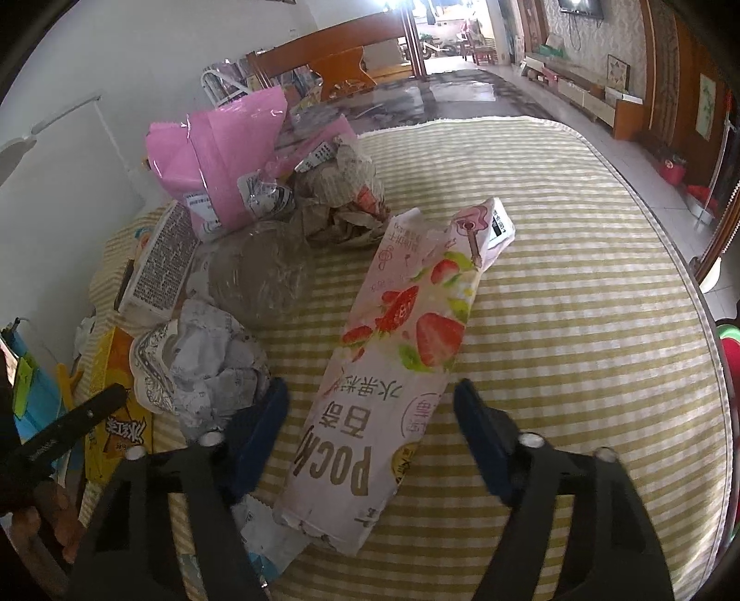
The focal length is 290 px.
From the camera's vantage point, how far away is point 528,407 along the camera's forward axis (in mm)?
113

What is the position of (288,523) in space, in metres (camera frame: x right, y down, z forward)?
(-0.027, 0.069, 0.071)

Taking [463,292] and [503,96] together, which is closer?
[463,292]

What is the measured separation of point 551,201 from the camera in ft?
0.56

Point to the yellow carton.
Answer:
[118,412]

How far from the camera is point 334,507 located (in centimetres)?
7.0

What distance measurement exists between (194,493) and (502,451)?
0.08m

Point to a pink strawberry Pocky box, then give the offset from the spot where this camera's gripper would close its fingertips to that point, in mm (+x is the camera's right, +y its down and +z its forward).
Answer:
(393,365), offset (7, -18, -34)

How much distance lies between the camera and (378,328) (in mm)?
109

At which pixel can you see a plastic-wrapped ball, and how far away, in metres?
[259,273], 0.141 metres

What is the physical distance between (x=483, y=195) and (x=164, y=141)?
0.21 m

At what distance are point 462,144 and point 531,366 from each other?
0.23 meters

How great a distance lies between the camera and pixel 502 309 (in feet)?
0.47

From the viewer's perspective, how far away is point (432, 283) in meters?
0.11

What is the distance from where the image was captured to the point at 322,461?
0.08m

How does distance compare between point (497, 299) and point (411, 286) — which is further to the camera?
point (497, 299)

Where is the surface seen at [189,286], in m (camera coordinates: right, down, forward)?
(-0.124, -0.017, 0.167)

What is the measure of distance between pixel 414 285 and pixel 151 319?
17.8cm

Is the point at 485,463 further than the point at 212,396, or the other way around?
the point at 212,396

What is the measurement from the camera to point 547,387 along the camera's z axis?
0.374 feet

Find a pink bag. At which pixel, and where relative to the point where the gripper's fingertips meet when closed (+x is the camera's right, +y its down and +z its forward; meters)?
[218,162], offset (-0.078, -0.112, -0.015)
